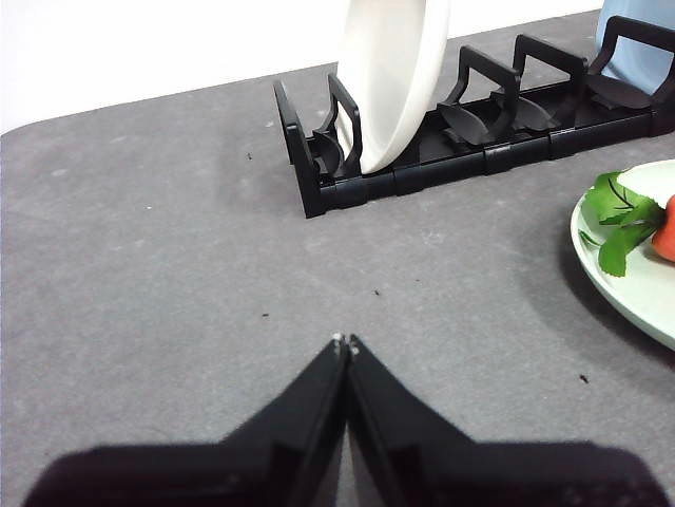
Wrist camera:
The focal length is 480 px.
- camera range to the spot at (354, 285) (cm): 32
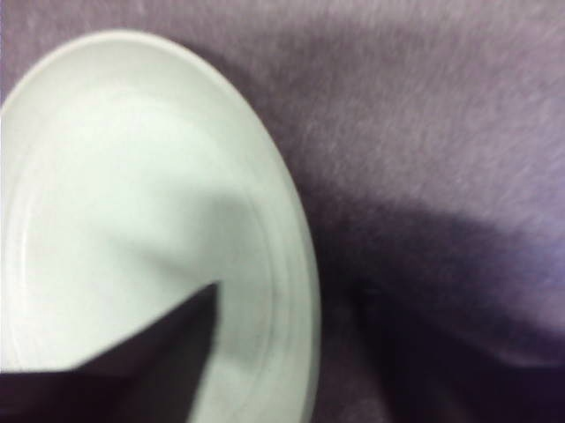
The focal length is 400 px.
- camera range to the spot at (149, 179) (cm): 17
